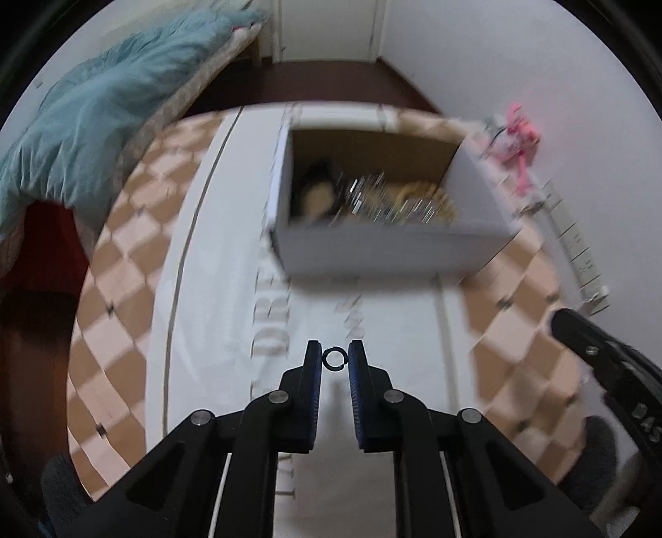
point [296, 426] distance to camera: 7.1 cm
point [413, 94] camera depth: 129.4 cm
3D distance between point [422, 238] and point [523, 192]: 80.1 cm
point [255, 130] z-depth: 29.5 cm
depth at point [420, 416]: 7.0 cm
